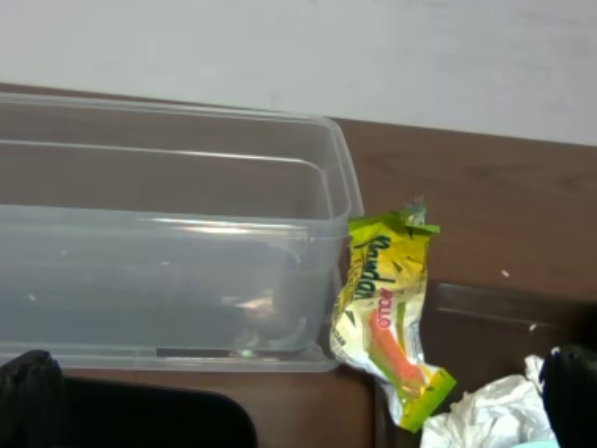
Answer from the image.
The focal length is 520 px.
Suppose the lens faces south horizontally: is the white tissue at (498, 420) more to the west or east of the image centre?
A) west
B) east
A

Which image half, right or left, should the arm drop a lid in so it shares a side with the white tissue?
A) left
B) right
B

